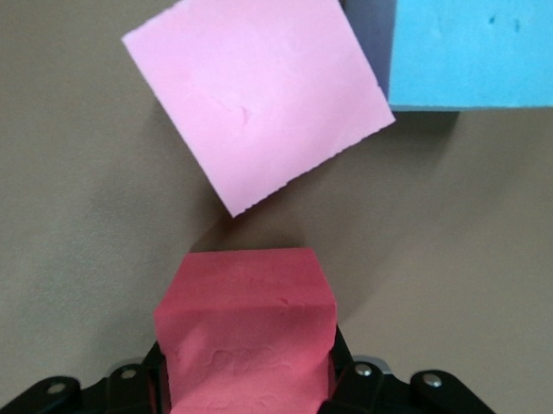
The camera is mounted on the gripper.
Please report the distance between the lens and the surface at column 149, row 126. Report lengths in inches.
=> 6.5 in.
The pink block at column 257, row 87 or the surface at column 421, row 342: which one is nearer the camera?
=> The pink block at column 257, row 87.
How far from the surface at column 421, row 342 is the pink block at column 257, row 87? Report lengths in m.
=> 0.168 m.
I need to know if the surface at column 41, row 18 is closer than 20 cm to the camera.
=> Yep.
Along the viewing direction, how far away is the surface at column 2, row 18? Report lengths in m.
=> 0.149 m.
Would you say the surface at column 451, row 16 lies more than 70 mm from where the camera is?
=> Yep.
